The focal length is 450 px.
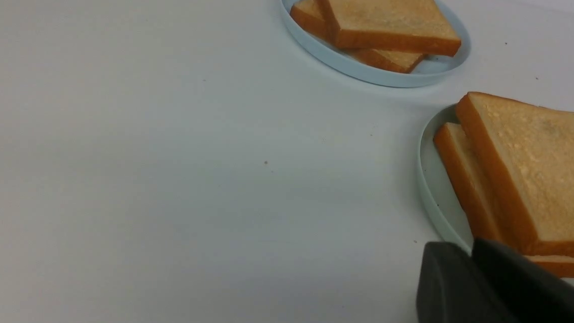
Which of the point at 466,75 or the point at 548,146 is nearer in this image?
the point at 548,146

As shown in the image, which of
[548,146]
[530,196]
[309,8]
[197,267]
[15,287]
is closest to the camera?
[15,287]

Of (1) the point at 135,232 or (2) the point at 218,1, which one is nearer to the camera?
(1) the point at 135,232

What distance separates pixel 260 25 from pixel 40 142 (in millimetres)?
205

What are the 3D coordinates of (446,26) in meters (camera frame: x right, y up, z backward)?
(0.140, 0.119, -0.400)

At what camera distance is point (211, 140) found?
11.05 inches

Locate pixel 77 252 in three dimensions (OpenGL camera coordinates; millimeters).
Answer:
(-97, -42, -211)

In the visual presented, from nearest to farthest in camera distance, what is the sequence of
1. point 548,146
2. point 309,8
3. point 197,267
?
point 197,267, point 548,146, point 309,8

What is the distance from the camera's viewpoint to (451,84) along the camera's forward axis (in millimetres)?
403

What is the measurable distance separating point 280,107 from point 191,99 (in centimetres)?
6.2

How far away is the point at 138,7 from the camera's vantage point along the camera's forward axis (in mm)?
355

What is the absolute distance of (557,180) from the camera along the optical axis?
27.3cm

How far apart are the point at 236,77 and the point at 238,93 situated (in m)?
0.018

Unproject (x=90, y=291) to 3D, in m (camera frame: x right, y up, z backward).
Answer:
(-0.086, -0.057, -0.201)

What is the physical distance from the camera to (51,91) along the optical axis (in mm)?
274

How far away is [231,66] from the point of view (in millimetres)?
335

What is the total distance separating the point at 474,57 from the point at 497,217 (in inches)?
9.21

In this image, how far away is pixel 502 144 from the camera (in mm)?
278

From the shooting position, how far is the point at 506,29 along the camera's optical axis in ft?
1.697

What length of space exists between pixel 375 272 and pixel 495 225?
8.1cm

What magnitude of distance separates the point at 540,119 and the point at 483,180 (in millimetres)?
67

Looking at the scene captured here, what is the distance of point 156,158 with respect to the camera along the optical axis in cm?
26.0
